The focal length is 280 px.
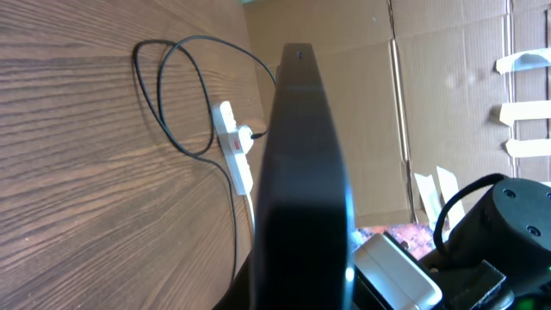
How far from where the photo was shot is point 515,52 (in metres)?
0.785

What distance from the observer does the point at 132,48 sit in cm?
35.7

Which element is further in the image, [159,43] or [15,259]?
[159,43]

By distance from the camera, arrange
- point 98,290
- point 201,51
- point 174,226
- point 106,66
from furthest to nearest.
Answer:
point 201,51 > point 174,226 > point 106,66 > point 98,290

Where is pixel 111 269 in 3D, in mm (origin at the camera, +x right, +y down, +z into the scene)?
(-166, 114, 278)

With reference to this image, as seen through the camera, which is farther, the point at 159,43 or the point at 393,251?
the point at 159,43

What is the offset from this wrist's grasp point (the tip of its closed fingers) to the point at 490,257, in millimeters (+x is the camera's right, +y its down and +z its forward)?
(141, 32, 85)

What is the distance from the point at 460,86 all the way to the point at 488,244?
0.813 metres

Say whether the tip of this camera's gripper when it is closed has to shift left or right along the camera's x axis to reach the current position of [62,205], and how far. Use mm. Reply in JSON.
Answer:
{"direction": "left", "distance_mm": 184}

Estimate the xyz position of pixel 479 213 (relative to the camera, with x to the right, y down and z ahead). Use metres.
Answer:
(0.138, 0.039, 0.188)

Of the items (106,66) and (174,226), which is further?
(174,226)

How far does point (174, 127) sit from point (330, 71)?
2.041 ft

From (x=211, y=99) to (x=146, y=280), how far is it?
355mm

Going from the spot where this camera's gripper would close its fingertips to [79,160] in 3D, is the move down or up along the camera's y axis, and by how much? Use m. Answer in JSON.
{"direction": "up", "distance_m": 0.029}

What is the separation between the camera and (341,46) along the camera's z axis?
2.878ft

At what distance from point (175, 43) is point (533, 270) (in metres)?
0.506

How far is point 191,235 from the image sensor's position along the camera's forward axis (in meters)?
0.424

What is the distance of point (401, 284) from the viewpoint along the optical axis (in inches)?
5.43

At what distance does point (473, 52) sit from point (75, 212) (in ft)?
3.275

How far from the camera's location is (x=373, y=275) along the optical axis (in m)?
0.144

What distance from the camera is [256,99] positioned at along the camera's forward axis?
2.958ft

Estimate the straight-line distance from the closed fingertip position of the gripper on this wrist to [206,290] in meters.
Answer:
0.405

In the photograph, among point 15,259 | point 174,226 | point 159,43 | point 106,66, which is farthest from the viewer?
point 159,43

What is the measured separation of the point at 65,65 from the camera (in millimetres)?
263

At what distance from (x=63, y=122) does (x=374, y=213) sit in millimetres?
916

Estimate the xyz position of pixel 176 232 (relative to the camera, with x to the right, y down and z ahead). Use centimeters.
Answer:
(-14.0, 10.8, 39.0)

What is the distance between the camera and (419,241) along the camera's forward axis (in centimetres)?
95.0
